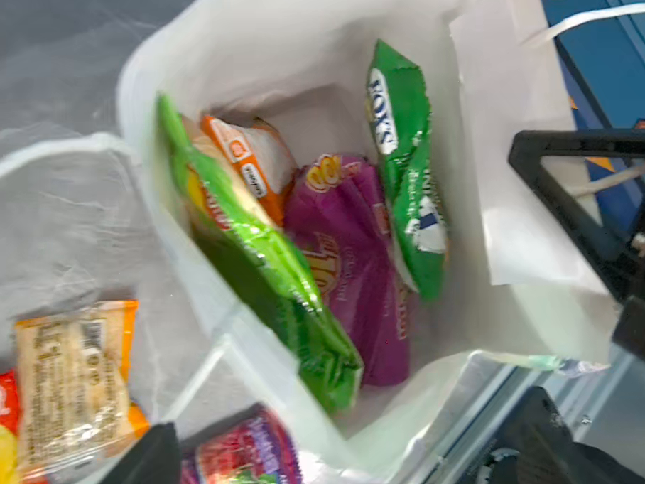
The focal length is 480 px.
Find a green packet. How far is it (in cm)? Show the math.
Location: (258, 261)
Edges: (169, 147), (358, 388)
Span in the image = sqrt((358 - 169)**2 + (388 - 147)**2) = 306 px
Actual span ~ 13.6 cm
Distance = focal length * actual span / span in the image = 480 * 13.6 / 306 = 21.3 cm
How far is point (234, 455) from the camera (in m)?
0.347
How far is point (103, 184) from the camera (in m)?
0.380
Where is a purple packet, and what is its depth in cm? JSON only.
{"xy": [334, 210], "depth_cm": 29.7}
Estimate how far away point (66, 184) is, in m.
0.369
